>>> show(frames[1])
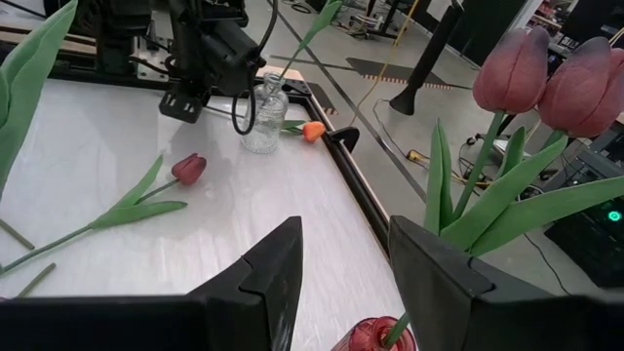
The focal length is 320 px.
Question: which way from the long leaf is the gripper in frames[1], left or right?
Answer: Left

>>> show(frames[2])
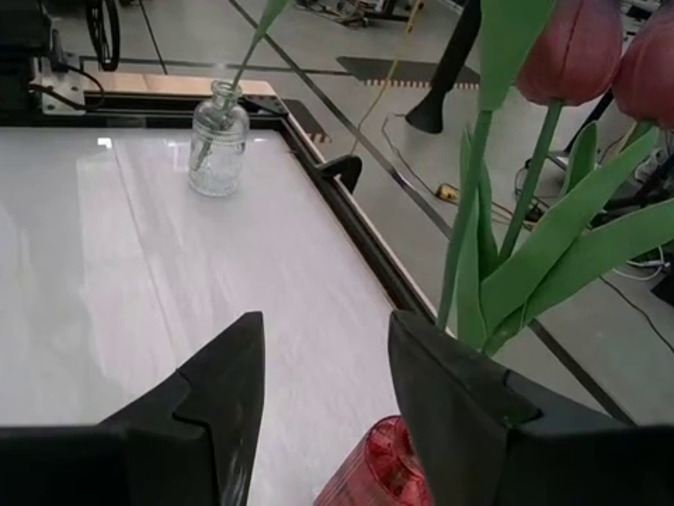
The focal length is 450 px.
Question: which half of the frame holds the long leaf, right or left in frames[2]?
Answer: Right

